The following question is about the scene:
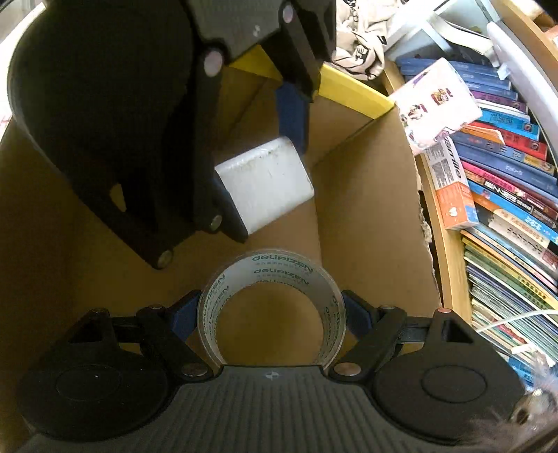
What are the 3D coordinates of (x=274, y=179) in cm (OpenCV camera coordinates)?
(0.2, -3.0, 14.6)

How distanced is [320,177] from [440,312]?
18.2 centimetres

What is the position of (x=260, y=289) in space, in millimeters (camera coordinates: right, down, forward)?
(-8, 44, 200)

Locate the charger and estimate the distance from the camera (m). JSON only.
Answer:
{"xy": [265, 183], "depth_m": 0.144}

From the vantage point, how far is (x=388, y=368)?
51 millimetres

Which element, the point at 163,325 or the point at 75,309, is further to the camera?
the point at 75,309

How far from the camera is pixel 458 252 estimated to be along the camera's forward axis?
0.31m

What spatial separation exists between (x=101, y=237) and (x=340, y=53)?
16.37 inches

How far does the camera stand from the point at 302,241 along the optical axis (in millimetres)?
232

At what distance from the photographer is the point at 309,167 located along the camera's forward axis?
256 mm

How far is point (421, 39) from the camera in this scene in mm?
322

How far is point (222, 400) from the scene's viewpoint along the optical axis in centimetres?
4.3

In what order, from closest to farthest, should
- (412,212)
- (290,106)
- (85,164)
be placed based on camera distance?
(85,164) < (290,106) < (412,212)

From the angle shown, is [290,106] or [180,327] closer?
[180,327]

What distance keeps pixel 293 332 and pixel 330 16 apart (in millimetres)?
218

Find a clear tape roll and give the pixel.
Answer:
[272, 279]

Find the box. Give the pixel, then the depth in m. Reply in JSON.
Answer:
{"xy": [366, 216], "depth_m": 0.185}

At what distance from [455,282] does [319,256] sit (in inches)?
8.54

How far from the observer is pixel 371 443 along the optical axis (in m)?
0.03

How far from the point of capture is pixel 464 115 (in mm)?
205
